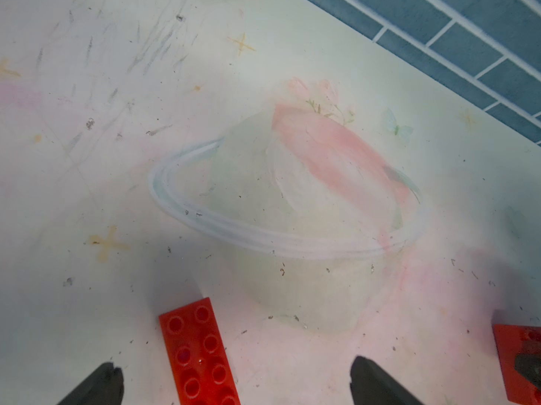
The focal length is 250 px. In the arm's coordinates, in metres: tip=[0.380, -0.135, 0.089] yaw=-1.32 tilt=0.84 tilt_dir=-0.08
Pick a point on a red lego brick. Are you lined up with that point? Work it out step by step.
Red lego brick: at (199, 363)
Going straight down, the gripper lands at: (203, 345)
Offset right in the picture ≈ -0.001 m
Offset up in the picture ≈ -0.009 m
Picture right, in the arm's axes = (cos(yaw), sin(yaw)) = (cos(-1.32), sin(-1.32)) = (0.248, -0.969)
Picture up, in the arm's axes = (-sin(yaw), cos(yaw)) = (0.969, 0.248)
Move = offset right × picture right + offset up × picture up = -0.001 × (0.248, -0.969) + (-0.009) × (0.969, 0.248) = (-0.009, -0.001) m
Target = tip + move = (0.380, -0.135) + (-0.009, -0.001) = (0.371, -0.136) m
Length of the move = √((-0.009)² + (-0.001)²) = 0.009 m
Lined up (within 0.02 m)? 0.009 < 0.02, so yes
